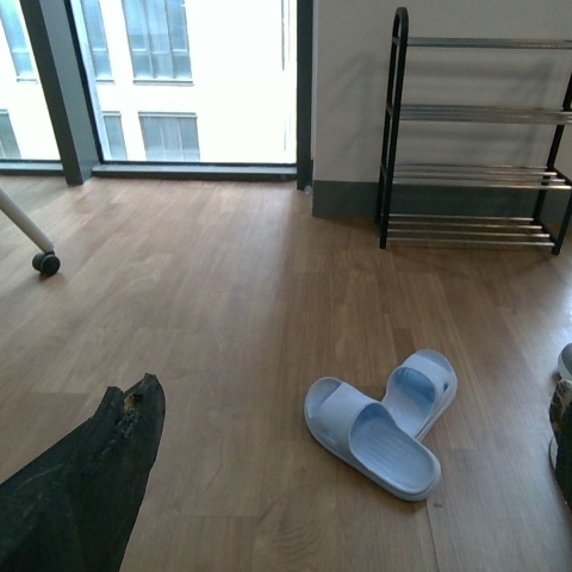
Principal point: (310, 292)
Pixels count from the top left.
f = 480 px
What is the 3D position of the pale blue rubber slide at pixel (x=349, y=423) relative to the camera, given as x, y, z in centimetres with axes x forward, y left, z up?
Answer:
67.0, -5.5, -18.5
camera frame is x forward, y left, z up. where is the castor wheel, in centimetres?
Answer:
115.1, 64.8, 7.5
